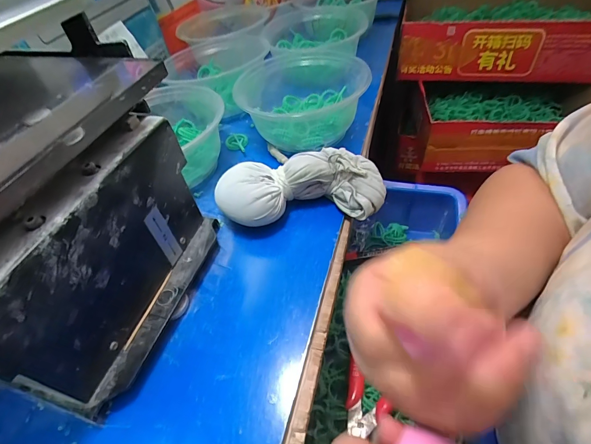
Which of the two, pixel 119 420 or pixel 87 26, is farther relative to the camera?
pixel 119 420

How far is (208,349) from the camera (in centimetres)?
22.5

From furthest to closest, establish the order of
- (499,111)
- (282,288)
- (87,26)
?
1. (499,111)
2. (282,288)
3. (87,26)

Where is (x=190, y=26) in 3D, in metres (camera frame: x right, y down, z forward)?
(-0.157, -0.293, 0.502)

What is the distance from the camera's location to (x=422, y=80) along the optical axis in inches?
24.28

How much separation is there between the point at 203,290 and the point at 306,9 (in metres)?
0.42

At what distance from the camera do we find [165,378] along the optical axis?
0.709ft

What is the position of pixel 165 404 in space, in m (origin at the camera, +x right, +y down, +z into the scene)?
(-0.080, 0.112, 0.205)

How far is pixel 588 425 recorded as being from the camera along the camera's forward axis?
15.5 cm

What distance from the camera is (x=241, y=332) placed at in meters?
0.23

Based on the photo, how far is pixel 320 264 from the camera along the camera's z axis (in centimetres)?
25.8

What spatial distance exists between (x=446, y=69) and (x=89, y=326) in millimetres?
637

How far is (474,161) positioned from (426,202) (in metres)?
0.22

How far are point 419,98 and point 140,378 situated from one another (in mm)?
632

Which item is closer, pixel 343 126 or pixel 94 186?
pixel 94 186

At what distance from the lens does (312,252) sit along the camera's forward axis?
26.5 cm

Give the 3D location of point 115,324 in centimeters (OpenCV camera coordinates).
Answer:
(-11.2, 6.4, 20.8)

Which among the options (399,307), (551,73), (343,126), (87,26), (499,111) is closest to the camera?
(399,307)

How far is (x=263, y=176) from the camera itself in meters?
0.28

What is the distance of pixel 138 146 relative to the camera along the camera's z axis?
0.20 meters

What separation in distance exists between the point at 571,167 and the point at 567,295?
11.5cm

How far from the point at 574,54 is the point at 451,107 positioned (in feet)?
0.59
